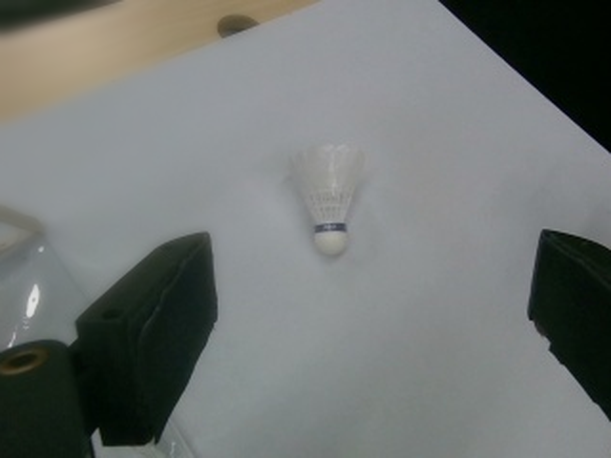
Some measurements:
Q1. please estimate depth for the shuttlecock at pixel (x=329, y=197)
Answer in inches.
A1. 12.5 inches.

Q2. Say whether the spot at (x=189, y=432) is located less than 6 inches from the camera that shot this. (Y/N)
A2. N.

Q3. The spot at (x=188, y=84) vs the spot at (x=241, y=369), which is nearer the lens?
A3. The spot at (x=241, y=369).

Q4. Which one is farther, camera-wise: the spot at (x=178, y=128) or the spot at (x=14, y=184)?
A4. The spot at (x=178, y=128).

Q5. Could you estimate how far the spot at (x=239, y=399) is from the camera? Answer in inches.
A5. 10.8 inches.

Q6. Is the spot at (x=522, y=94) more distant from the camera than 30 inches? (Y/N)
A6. N.

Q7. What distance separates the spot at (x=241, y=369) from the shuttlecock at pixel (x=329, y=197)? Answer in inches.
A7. 5.4 inches.

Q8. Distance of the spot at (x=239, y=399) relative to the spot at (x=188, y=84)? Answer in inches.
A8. 10.4 inches.

